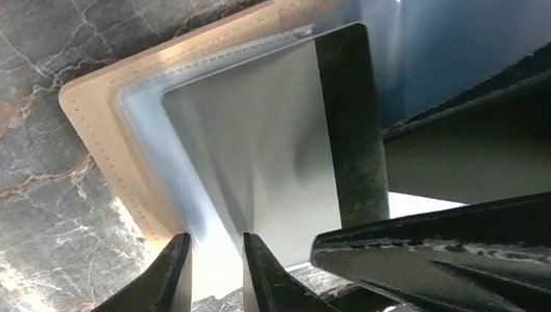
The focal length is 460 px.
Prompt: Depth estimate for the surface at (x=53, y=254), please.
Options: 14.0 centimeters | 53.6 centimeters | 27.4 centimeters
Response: 14.0 centimeters

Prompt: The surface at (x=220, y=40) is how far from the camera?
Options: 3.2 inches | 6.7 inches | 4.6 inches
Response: 4.6 inches

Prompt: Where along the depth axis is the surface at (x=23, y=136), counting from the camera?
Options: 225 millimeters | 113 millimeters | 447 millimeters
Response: 113 millimeters

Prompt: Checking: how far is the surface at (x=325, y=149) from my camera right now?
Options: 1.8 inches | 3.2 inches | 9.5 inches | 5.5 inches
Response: 5.5 inches

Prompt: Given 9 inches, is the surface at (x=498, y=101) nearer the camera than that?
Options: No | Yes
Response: Yes

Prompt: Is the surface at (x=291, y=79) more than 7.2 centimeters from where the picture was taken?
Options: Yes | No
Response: Yes

